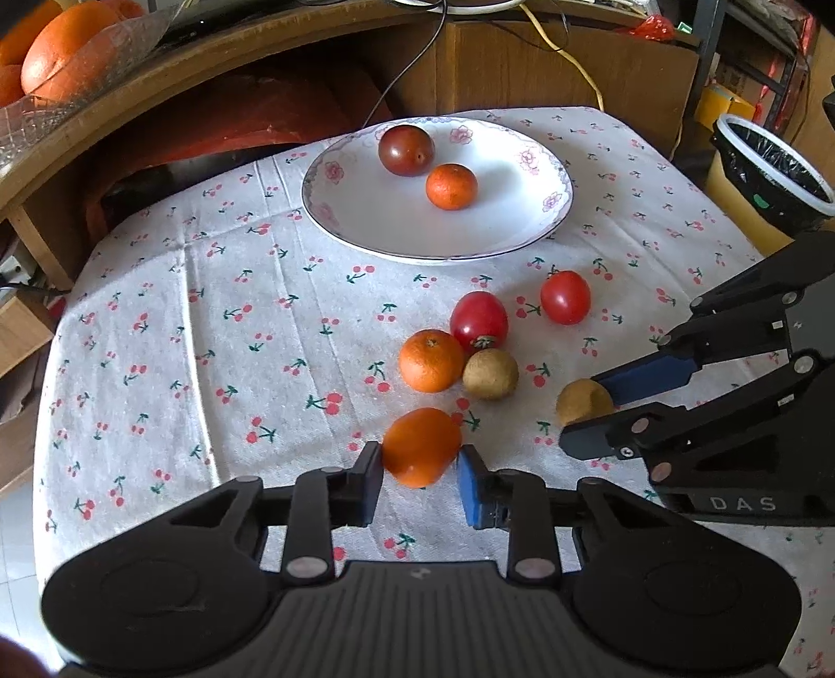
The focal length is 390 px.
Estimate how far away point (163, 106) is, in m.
0.280
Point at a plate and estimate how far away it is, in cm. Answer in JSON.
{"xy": [544, 230], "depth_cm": 20.8}
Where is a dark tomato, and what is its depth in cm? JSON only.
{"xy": [405, 150], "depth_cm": 25.1}
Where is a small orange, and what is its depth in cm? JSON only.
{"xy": [452, 185], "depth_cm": 23.4}
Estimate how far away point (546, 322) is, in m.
0.211
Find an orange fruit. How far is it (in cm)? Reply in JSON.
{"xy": [421, 445], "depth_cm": 14.3}
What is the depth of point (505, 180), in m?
0.268
